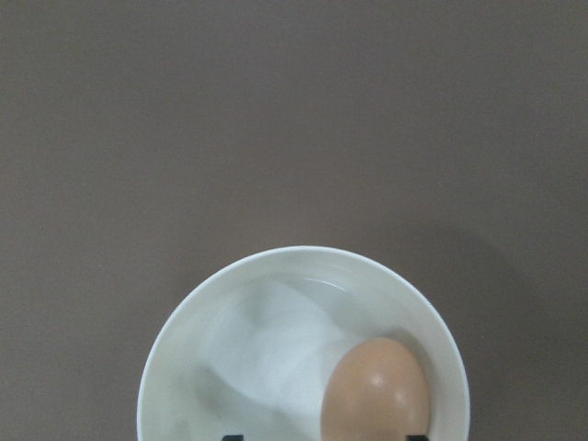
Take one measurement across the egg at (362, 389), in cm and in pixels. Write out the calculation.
True size ≈ 4.0 cm
Edge pixels: (326, 389), (429, 389)
Size in pixels = 429 − 326 = 103 px
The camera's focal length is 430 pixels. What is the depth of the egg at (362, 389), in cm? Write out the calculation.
Depth = focal length × true size / size in pixels = 430 × 4.0 / 103 = 16.7 cm
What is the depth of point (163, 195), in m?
0.198
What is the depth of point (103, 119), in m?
0.199
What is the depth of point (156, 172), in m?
0.199
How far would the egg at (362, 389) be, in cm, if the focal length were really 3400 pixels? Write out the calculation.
Depth = focal length × true size / size in pixels = 3400 × 4.0 / 103 = 132.0 cm
